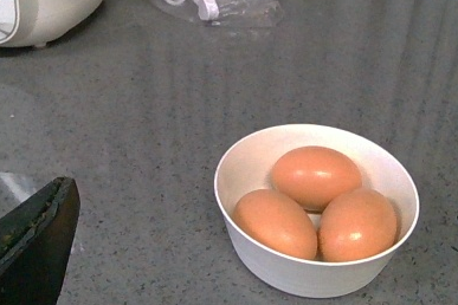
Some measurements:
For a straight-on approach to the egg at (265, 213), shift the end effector 1.5cm right and 12.3cm down.
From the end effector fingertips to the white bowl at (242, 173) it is 21.1cm.
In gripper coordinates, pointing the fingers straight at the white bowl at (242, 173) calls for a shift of 0.3cm right and 13.2cm down.
